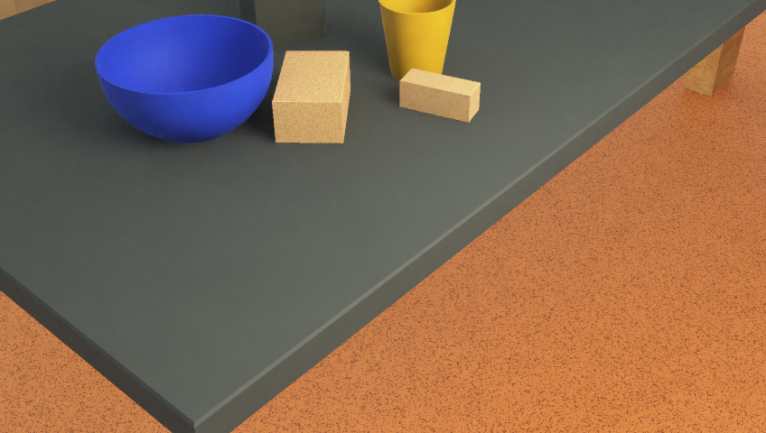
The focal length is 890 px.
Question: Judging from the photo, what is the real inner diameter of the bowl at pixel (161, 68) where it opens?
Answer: 146 mm

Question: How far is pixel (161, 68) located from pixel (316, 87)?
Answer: 167 mm

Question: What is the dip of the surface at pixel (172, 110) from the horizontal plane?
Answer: 83 deg

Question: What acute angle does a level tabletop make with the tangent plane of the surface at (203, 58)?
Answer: 61 deg

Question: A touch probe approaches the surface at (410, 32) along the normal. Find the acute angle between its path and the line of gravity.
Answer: 82 deg

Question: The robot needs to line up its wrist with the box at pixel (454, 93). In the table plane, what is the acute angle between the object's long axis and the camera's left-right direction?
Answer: 26 deg

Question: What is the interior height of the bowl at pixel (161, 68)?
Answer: 63 mm

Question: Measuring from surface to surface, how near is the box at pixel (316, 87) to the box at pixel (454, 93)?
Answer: 48 mm

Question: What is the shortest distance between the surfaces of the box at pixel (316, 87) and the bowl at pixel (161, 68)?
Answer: 6 mm

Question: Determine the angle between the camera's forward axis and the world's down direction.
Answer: 53 deg

